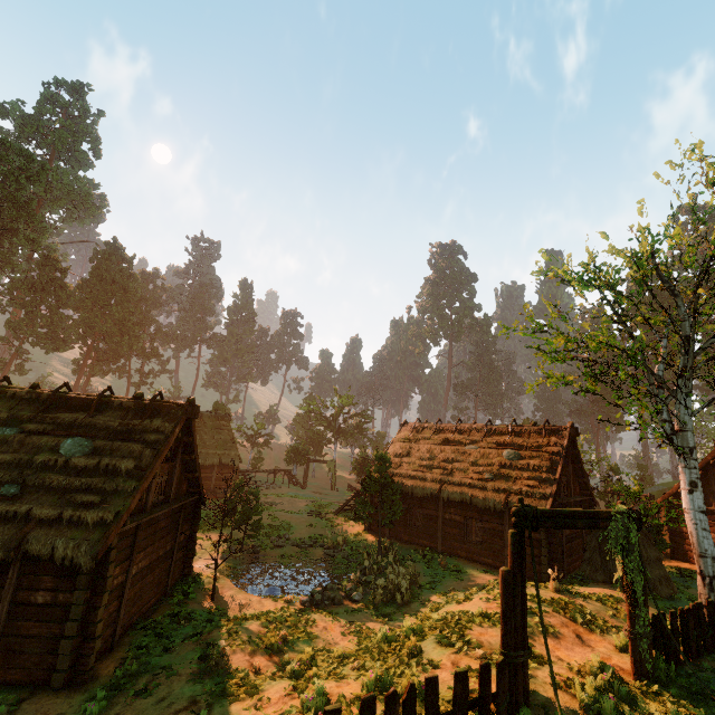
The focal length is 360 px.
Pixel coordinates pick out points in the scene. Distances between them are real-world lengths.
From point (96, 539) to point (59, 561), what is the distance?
942 millimetres

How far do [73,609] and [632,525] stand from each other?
14431 mm

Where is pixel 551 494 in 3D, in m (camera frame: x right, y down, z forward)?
(9.81, 6.93, 18.09)

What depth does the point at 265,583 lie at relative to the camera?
1892 centimetres

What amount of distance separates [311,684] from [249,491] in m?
13.3

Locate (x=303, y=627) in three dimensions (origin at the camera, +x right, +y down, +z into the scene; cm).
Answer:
(-194, 964, 1277)

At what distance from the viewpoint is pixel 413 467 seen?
80.9 ft

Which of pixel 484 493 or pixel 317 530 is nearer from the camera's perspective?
pixel 484 493

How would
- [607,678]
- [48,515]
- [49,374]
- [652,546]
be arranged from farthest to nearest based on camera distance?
[49,374], [652,546], [48,515], [607,678]

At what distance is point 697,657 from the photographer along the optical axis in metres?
9.44

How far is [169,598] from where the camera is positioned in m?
14.6

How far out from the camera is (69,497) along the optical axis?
10.9 meters

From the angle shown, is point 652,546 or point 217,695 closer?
point 217,695

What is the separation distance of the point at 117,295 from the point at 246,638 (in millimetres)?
53678

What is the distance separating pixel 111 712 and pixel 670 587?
2031cm

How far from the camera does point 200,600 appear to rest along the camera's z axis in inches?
598

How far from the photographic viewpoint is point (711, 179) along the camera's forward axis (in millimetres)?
11961

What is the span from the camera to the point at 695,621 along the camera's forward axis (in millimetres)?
9641

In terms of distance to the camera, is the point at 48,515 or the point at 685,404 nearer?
the point at 48,515

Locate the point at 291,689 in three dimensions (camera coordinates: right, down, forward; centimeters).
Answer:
(-163, 816, 877)

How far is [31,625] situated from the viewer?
31.3 ft

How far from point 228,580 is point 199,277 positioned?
74.4 meters

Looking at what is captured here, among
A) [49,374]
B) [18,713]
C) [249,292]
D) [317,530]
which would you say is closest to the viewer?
[18,713]
